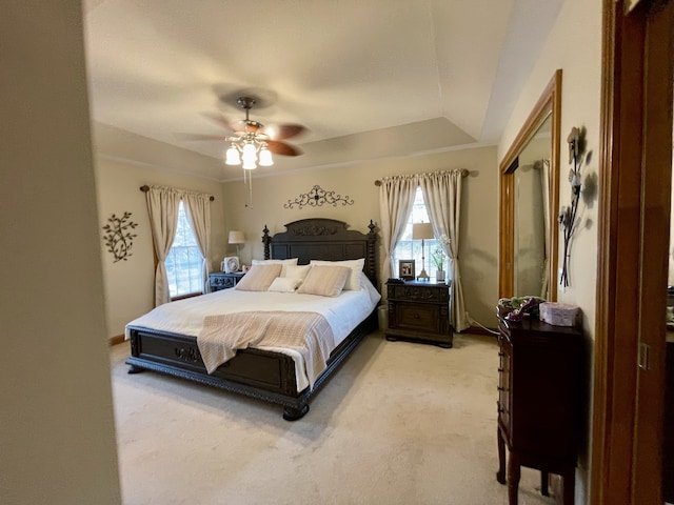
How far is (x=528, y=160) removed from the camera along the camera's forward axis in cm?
283

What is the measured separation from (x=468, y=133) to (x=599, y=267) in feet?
9.59

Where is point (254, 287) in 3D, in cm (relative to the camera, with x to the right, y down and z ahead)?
(-112, 48, 388)

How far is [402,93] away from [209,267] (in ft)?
13.9

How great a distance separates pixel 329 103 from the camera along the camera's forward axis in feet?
9.27

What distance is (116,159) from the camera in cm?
388

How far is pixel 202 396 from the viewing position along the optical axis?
2543mm

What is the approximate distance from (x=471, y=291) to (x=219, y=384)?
128 inches

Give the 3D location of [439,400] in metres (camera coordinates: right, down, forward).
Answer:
(0.86, 1.24, 2.39)

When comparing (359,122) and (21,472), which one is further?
(359,122)

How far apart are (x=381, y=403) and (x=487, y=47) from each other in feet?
8.69

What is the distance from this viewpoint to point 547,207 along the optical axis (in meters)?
2.65

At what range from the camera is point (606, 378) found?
1033 mm

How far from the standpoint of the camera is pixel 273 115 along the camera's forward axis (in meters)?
3.03

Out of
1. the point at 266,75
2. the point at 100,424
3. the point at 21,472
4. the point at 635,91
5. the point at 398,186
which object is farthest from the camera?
the point at 398,186

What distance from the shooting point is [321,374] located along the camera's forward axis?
8.19ft

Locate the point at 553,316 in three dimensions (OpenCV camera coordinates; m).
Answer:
(0.98, 0.29, 1.29)

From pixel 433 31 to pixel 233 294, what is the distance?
332 cm

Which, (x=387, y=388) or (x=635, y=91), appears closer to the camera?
(x=635, y=91)

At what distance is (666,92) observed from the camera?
0.96m

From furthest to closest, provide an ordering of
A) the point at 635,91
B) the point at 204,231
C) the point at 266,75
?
the point at 204,231, the point at 266,75, the point at 635,91

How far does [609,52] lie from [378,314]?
11.7ft
